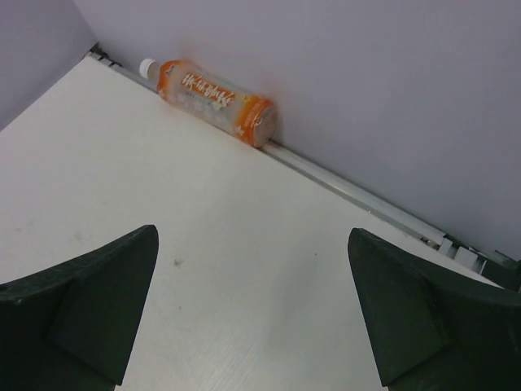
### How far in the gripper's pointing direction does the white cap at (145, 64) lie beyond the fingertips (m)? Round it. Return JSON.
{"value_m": 0.38}

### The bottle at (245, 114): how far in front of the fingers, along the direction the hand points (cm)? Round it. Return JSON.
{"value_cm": 26}

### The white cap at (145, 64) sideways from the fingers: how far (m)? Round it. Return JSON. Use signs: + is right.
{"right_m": -0.17}

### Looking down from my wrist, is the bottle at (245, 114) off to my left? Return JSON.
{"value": true}

